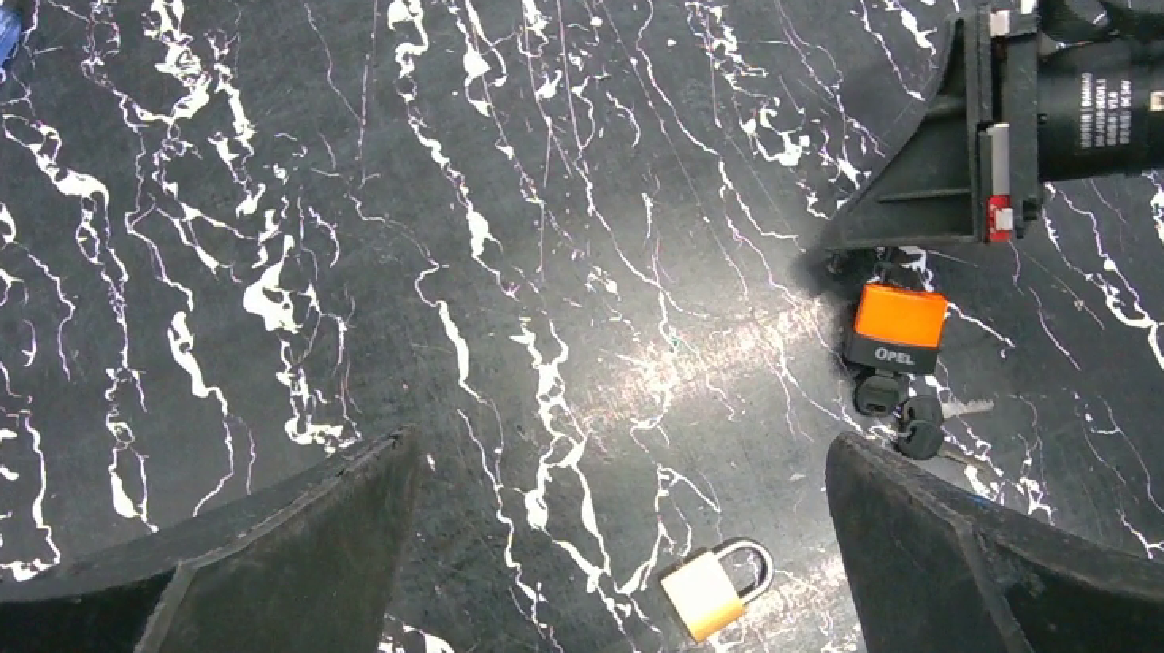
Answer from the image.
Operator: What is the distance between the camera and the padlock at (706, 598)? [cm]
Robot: 35.0 cm
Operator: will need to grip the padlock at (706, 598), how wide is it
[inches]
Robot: 1.5 in
